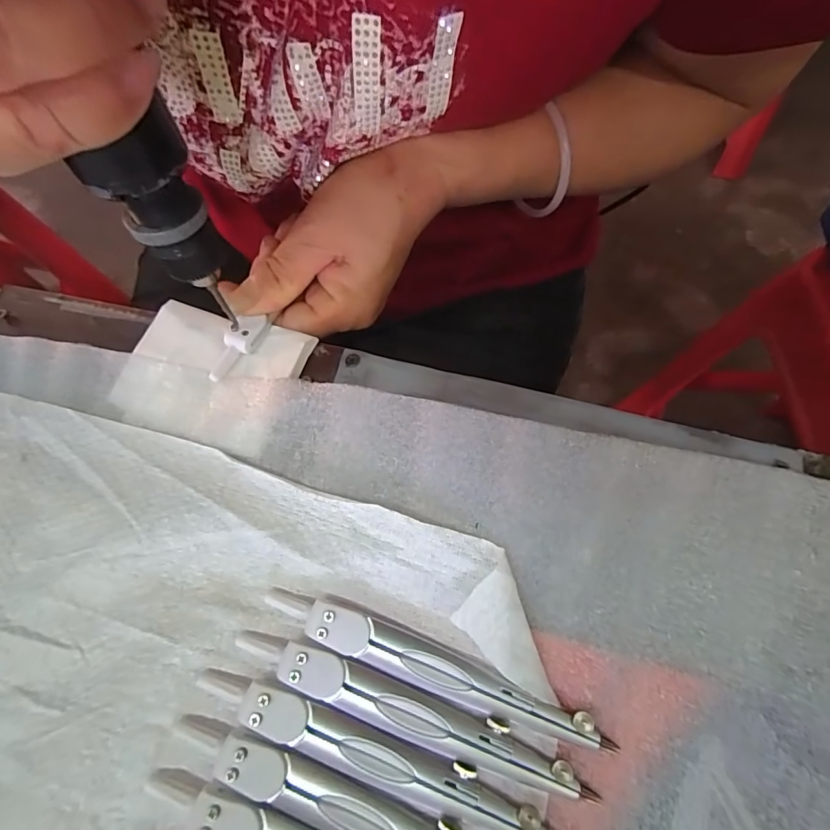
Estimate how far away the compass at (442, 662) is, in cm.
16.1
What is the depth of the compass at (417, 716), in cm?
15.6
